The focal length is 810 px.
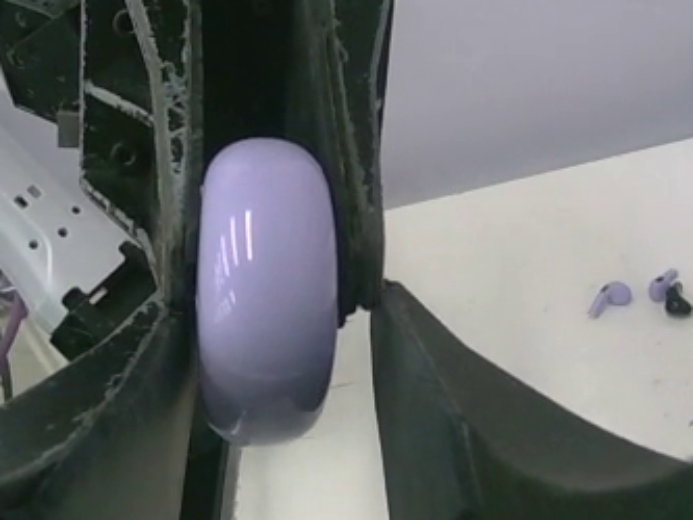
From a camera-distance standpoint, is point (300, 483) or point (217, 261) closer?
point (217, 261)

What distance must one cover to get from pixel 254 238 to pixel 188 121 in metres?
0.030

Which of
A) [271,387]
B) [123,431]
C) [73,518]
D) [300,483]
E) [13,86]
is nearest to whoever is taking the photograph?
[73,518]

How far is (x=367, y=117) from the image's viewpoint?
140 millimetres

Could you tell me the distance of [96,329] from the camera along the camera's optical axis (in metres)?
0.452

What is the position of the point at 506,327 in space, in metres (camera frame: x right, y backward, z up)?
(0.109, -0.571, -0.046)

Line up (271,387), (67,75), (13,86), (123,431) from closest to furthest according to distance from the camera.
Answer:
(123,431)
(271,387)
(67,75)
(13,86)

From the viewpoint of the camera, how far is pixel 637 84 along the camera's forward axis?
747 mm

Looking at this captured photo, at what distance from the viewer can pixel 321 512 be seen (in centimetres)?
48.7

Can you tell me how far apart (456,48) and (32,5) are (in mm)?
492

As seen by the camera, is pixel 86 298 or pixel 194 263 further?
pixel 86 298

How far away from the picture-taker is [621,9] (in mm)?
705

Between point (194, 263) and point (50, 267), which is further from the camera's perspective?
point (50, 267)

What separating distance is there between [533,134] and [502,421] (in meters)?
0.720

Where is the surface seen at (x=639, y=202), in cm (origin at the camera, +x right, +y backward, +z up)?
(22.7, -64.3, 4.5)

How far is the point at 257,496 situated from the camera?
1.672 ft

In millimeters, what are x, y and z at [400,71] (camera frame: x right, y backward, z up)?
(49, -736, 172)

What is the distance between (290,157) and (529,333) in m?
0.461

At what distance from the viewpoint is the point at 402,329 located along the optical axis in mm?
119

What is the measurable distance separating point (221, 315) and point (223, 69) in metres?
0.095

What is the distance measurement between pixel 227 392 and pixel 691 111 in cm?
74.8

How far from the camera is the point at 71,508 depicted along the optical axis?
64 millimetres

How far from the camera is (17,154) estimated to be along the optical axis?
0.463 metres
